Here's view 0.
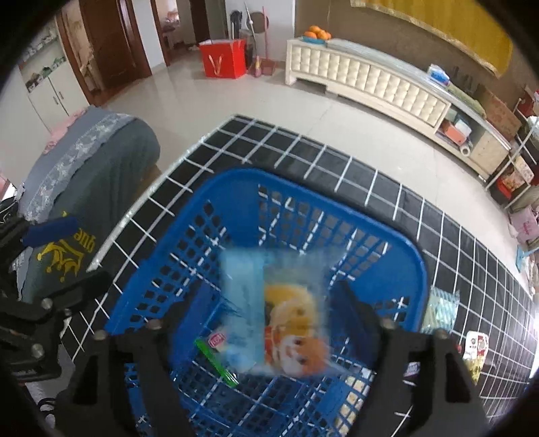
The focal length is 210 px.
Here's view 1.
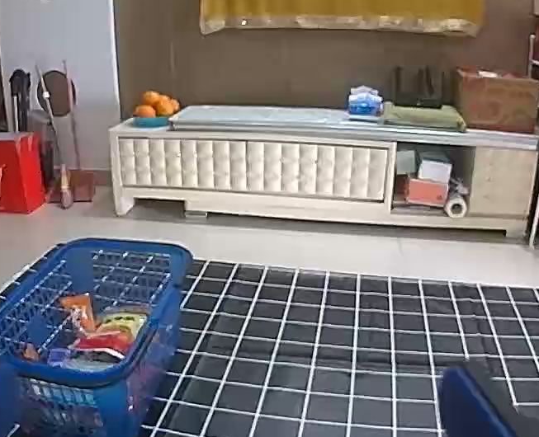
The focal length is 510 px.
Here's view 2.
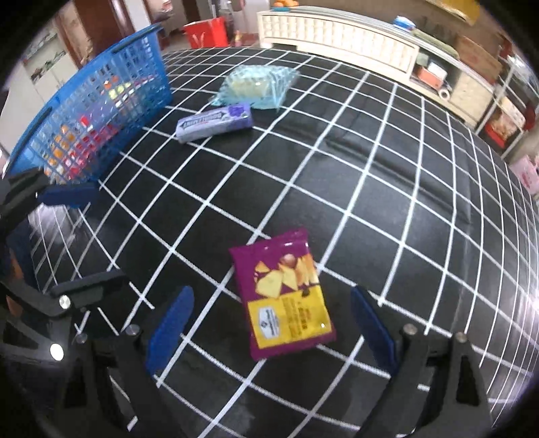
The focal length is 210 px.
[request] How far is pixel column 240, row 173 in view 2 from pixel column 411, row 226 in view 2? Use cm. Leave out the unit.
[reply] 15.1
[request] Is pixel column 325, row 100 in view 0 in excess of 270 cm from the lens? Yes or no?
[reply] no
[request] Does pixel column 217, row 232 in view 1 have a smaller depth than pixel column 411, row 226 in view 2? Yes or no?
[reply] no
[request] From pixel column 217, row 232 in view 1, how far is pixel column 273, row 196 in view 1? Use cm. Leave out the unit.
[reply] 26.5
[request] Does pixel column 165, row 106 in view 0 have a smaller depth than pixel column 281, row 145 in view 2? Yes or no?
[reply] no
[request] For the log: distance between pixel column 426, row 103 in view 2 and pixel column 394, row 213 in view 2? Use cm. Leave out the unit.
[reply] 25.0
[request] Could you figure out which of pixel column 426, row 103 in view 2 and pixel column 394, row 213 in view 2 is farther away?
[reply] pixel column 426, row 103 in view 2
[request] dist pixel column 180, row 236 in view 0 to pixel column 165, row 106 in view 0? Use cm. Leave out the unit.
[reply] 165.9
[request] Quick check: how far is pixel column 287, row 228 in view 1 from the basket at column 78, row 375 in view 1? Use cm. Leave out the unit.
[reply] 165.8
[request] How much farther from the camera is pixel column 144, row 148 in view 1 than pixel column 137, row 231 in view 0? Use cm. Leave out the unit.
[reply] 174.4
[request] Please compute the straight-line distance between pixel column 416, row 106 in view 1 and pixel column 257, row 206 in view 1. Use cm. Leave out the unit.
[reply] 77.9
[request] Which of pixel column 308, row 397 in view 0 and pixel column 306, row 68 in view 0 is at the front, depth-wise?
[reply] pixel column 308, row 397 in view 0
